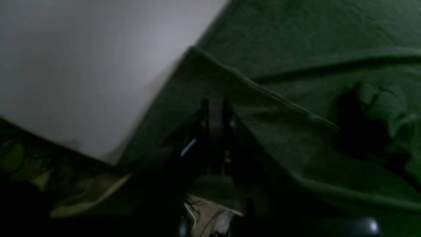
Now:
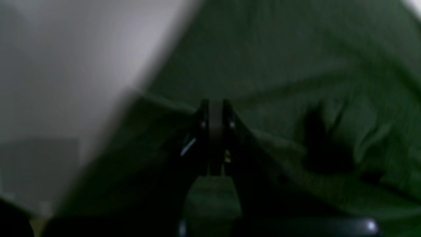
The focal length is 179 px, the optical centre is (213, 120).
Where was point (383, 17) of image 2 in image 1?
out of view
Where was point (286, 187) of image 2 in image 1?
on the gripper
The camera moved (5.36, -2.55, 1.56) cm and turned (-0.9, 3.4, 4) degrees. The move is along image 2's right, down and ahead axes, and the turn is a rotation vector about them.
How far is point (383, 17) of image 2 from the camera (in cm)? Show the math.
Same point in image 1: out of view, so can't triangulate
Depth by eye ~ 20.4 cm
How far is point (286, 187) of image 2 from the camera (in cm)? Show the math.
Same point in image 1: it moves with the camera, so can't triangulate
Depth by eye ~ 5.6 cm
